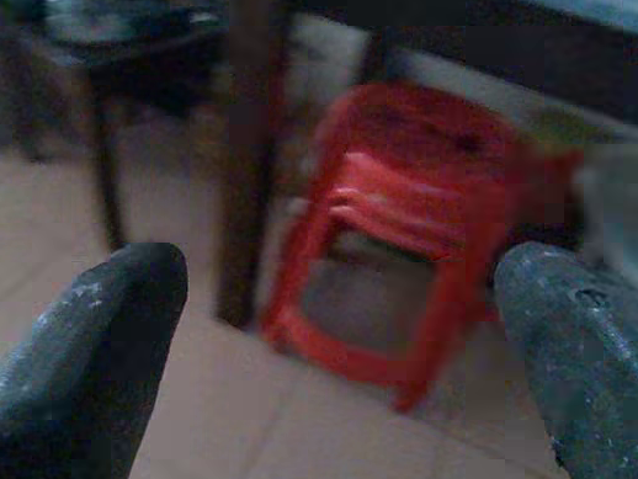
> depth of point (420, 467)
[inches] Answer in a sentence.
Seen from the camera, point (420, 467) lies at a depth of 32.3 in.
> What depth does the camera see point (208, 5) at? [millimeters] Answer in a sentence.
Point (208, 5) is at a depth of 922 mm.
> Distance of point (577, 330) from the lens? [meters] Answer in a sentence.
Point (577, 330) has a depth from the camera of 0.074 m.
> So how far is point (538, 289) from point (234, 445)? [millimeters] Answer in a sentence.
Measured point to point, point (538, 289) and point (234, 445) are 793 mm apart.
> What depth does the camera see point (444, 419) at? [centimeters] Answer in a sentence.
Point (444, 419) has a depth from the camera of 88.0 cm.
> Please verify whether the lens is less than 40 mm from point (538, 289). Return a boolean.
False
